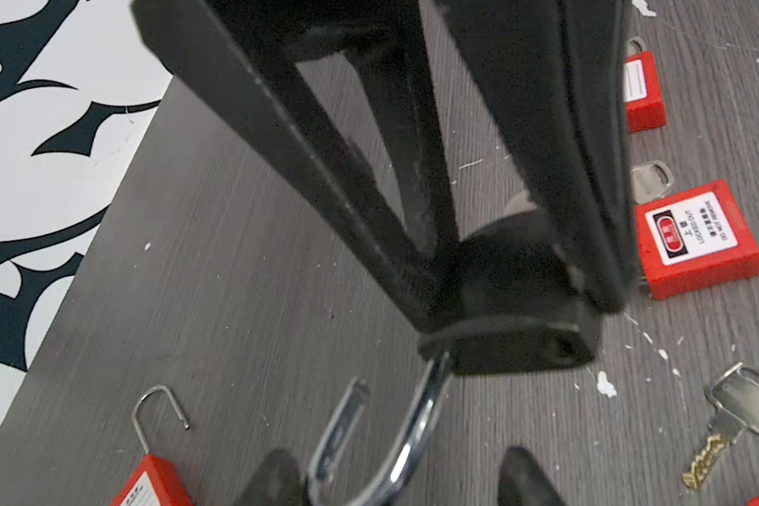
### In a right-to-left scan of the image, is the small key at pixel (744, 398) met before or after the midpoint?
before

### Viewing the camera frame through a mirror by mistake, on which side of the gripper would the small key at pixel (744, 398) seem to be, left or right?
left

